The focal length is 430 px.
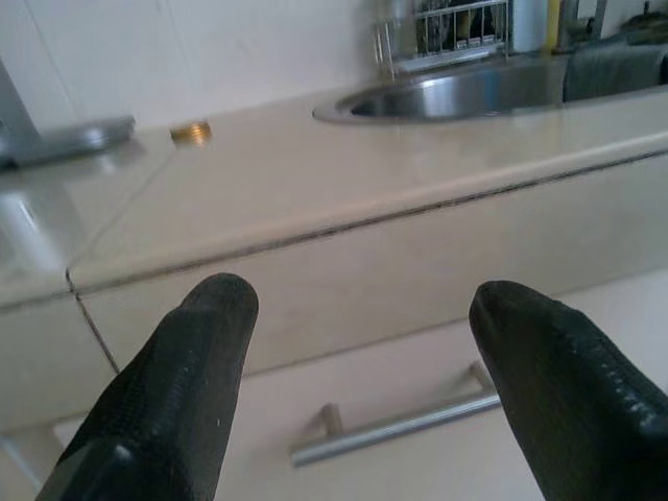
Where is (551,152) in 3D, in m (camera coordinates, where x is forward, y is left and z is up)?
(0.222, -0.114, 0.052)

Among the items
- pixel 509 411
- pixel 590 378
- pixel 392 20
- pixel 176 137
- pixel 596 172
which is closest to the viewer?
pixel 590 378

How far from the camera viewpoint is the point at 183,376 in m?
0.063

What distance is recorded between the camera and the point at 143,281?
0.200 metres

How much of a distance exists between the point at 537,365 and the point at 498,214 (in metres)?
0.155

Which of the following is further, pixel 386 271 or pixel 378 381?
pixel 378 381

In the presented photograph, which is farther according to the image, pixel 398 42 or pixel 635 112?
pixel 398 42

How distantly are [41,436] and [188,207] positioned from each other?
151 millimetres

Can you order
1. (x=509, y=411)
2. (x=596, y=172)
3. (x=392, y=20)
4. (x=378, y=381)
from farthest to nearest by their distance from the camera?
1. (x=392, y=20)
2. (x=378, y=381)
3. (x=596, y=172)
4. (x=509, y=411)

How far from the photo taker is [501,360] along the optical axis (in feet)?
0.287

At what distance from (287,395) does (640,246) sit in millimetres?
221

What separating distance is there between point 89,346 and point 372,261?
0.480 ft

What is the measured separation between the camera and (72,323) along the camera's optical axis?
8.01 inches

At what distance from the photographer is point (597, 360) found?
6.4 centimetres

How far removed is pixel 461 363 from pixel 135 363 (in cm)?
23.0

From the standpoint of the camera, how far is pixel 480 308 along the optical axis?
98mm

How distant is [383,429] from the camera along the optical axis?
0.256 m

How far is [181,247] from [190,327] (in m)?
0.137

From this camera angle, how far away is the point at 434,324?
240 millimetres

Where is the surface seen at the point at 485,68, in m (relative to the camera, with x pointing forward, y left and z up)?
(0.656, -0.234, 0.284)

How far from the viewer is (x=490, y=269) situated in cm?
23.0

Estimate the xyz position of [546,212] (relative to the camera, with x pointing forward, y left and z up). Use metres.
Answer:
(0.220, -0.110, 0.020)

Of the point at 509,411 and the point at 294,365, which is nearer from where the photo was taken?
the point at 509,411
